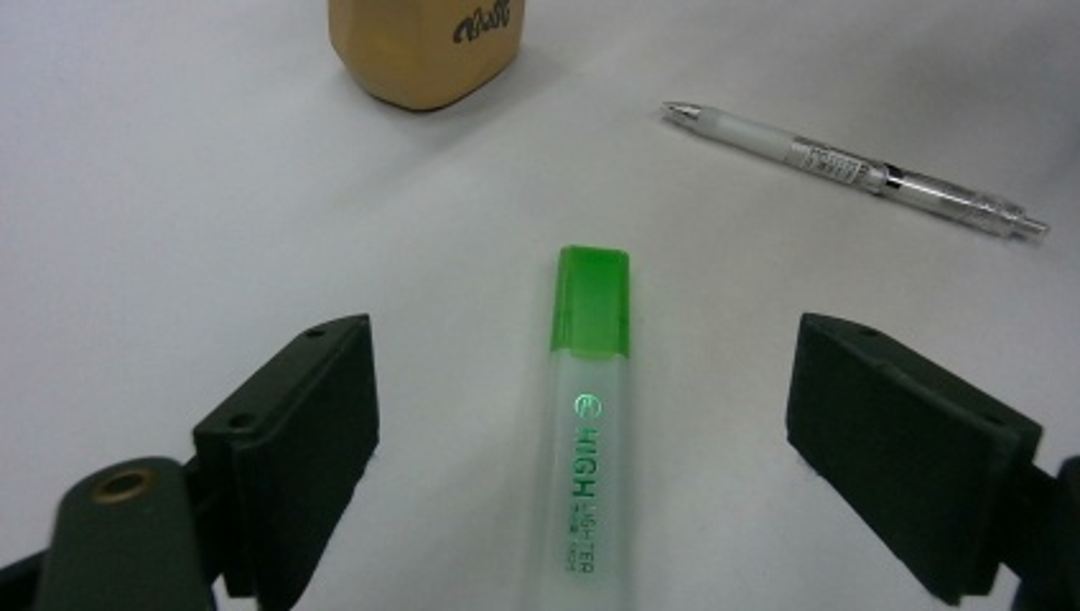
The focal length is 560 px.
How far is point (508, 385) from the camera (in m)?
0.172
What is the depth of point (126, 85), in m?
0.239
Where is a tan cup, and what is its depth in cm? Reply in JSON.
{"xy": [421, 49], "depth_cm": 21.0}
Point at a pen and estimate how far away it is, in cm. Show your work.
Pixel: (976, 210)
Opposite edges: (666, 113), (1048, 231)
Span in pixels = √((1048 - 666)² + (231 - 113)²) = 400 px
Real span ≈ 14.9 cm
Depth = focal length × real span / span in pixels = 560 × 14.9 / 400 = 20.9 cm
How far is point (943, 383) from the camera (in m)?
0.073
